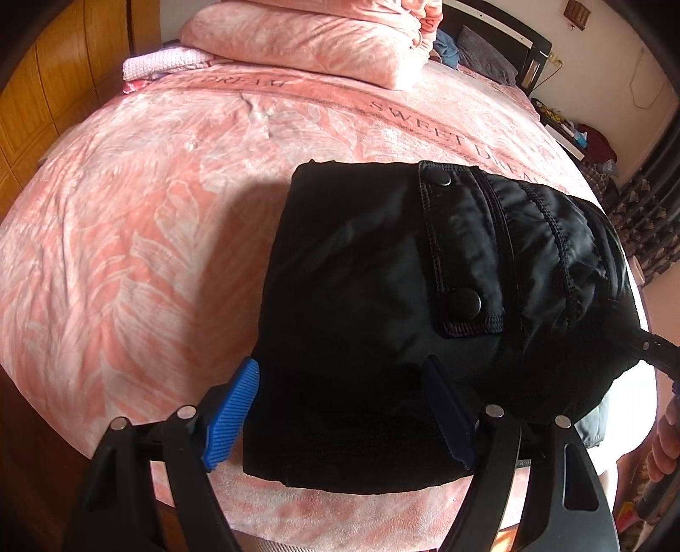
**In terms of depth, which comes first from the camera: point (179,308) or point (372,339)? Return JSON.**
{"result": "point (372,339)"}

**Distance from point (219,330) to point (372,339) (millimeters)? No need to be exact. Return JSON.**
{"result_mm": 122}

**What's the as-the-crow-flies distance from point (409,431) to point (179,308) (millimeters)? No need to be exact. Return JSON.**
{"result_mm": 186}

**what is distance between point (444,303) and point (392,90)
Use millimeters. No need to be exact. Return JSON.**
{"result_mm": 577}

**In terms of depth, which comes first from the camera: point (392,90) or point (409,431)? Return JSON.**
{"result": "point (409,431)"}

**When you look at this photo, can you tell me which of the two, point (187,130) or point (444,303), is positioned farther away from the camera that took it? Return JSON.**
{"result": "point (187,130)"}

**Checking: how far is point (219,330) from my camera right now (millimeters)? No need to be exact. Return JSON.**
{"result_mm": 182}

